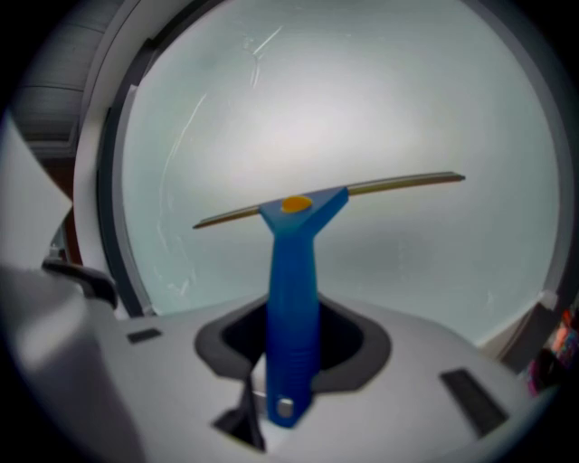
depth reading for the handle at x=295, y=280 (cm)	8.0
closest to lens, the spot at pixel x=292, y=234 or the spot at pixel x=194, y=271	spot at pixel x=292, y=234
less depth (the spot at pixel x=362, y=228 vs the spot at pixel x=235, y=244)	spot at pixel x=362, y=228
